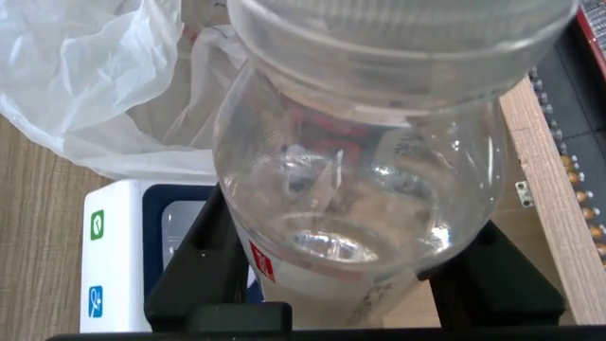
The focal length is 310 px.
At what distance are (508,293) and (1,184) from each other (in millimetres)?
255

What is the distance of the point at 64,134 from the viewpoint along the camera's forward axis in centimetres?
15.7

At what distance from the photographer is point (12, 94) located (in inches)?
6.17

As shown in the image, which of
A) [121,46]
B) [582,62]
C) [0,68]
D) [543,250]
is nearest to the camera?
[0,68]

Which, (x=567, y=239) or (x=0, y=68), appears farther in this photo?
(x=567, y=239)

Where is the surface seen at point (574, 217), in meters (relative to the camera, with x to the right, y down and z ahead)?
(0.200, 0.034, 0.226)

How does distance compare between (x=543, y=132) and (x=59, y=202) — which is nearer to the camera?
(x=59, y=202)

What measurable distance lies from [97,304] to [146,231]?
0.166 feet

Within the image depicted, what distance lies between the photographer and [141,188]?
0.188 meters

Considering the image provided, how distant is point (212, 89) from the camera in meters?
0.321

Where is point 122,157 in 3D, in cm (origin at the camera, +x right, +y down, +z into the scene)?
(-10.1, -0.8, 17.2)

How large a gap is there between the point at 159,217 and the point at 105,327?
0.066 m

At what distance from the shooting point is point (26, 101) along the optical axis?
0.158m

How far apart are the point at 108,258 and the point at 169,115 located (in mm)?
140

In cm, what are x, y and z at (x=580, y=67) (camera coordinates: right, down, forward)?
(155.6, -58.1, 172.3)

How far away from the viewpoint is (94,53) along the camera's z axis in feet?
0.611

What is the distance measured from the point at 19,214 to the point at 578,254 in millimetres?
373

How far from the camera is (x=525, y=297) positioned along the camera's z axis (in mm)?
66

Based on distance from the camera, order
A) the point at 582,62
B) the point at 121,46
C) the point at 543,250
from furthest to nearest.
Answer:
the point at 582,62, the point at 543,250, the point at 121,46

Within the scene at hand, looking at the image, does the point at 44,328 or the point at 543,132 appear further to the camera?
the point at 543,132

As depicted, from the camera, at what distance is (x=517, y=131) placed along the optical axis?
0.257 m

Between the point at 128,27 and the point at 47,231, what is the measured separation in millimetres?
140

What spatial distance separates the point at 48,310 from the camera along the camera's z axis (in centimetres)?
18.3
